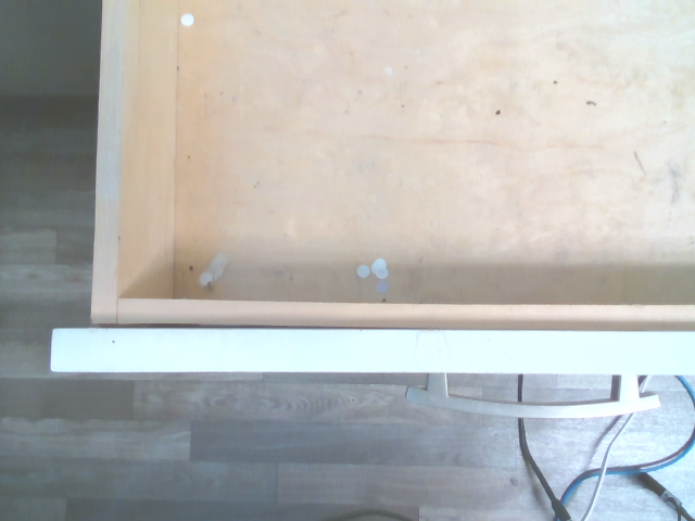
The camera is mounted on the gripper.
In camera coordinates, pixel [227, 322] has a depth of 31.5 centimeters.
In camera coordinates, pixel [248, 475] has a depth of 111.7 centimeters.
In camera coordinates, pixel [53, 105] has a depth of 116.3 centimeters.
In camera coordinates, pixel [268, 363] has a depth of 30.3 centimeters.
